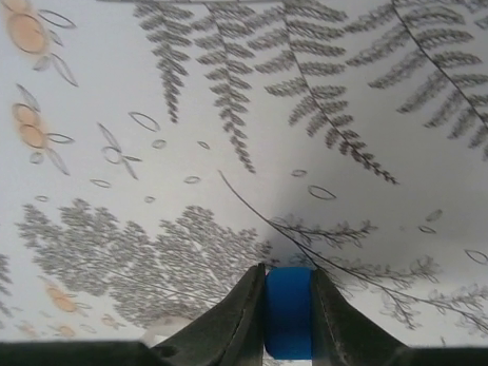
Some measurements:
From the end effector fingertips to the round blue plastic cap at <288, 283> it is 0.013 metres.
